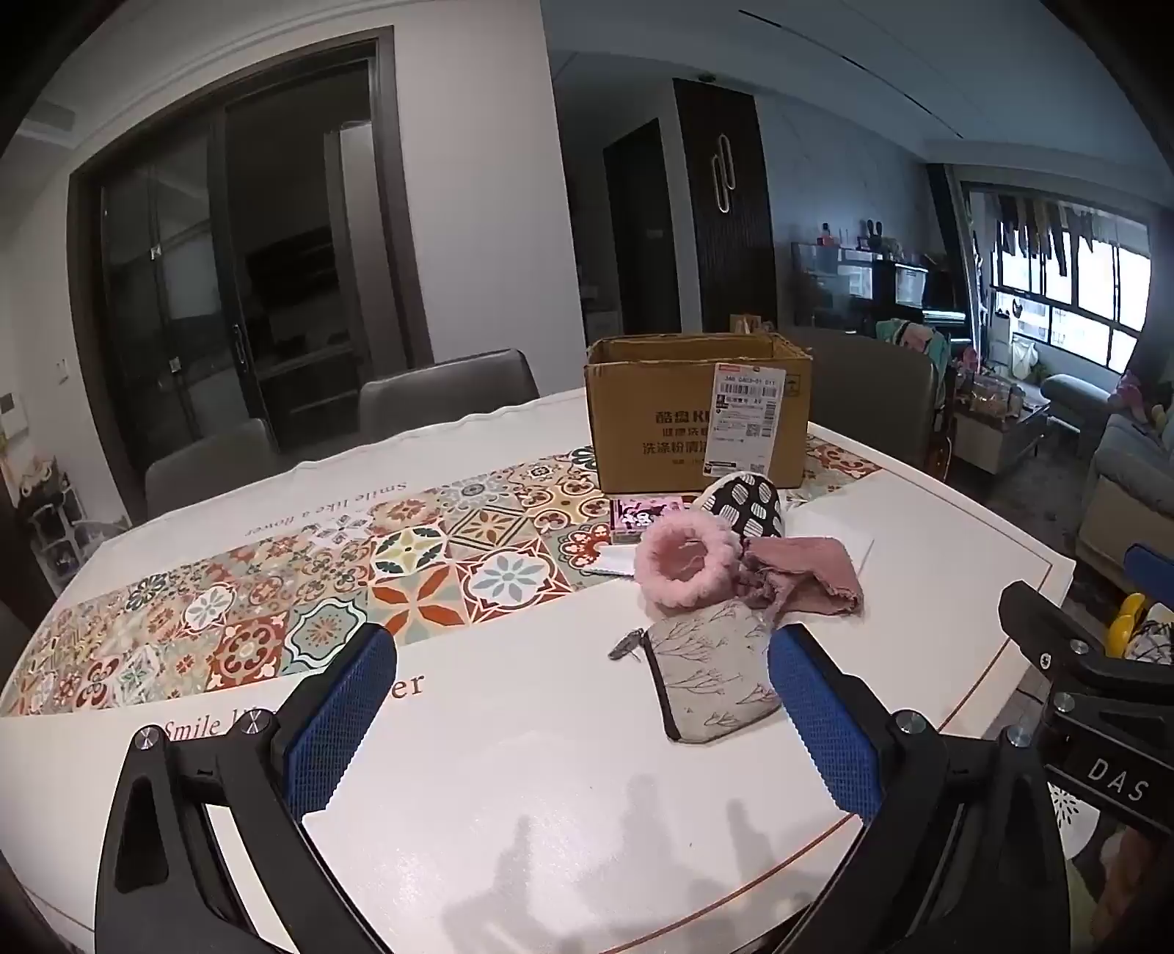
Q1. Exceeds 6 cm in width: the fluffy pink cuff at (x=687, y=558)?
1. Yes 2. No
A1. 1. Yes

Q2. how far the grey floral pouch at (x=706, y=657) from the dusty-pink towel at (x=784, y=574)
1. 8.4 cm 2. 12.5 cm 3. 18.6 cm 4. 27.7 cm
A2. 1. 8.4 cm

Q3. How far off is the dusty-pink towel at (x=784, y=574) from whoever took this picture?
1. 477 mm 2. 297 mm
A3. 2. 297 mm

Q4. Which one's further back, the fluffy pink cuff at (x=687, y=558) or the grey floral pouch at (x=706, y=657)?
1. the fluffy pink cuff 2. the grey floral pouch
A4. 1. the fluffy pink cuff

